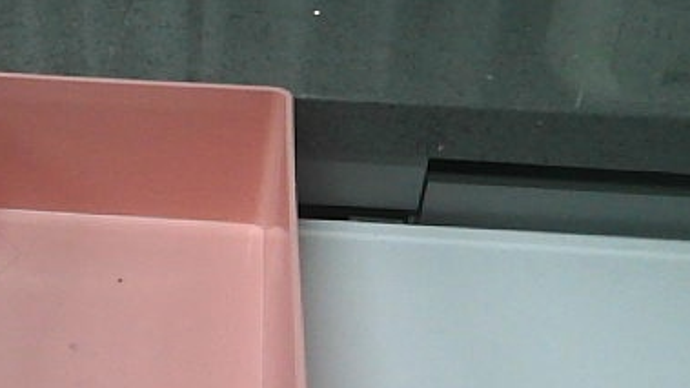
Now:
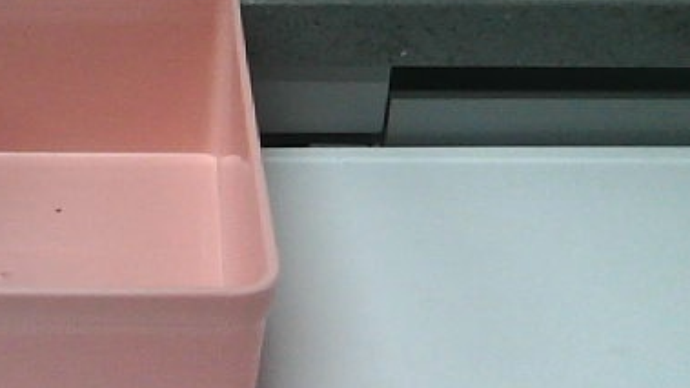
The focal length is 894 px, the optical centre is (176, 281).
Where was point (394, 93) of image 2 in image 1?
[430, 176]
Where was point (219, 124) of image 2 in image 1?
[266, 203]
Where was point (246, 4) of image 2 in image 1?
[298, 98]
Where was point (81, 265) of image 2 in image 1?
[137, 339]
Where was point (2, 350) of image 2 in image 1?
out of view
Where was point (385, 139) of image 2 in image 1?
[419, 216]
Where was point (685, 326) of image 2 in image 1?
out of view
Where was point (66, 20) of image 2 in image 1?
[135, 107]
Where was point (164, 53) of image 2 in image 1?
[222, 139]
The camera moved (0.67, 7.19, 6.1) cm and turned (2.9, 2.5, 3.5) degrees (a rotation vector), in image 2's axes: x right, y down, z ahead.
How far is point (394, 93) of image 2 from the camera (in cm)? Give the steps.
In image 1: (430, 176)
Lens distortion: small
Without the rotation = (430, 176) rotated by (-2.9, -2.5, -3.5) degrees = (382, 209)
Shift in y = 209 - 93 = 116 px
Pixels from centre = 209 - 281 = -72 px
Depth = (focal length · move down - pixels from centre · move ahead) / shift = (894 · 7.19 - (-72) · 6.1) / 116 = (6427.86 - (-439.2)) / 116 = 6867.06 / 116 = 59.2 cm
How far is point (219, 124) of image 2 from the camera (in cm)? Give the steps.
In image 1: (266, 203)
Lens distortion: small
Without the rotation = (266, 203) rotated by (-2.9, -2.5, -3.5) degrees = (223, 244)
Shift in y = 244 - 124 = 120 px
Pixels from centre = 244 - 281 = -37 px
Depth = (focal length · move down - pixels from centre · move ahead) / shift = (894 · 7.19 - (-37) · 6.1) / 120 = (6427.86 - (-225.7)) / 120 = 6653.56 / 120 = 55.4 cm
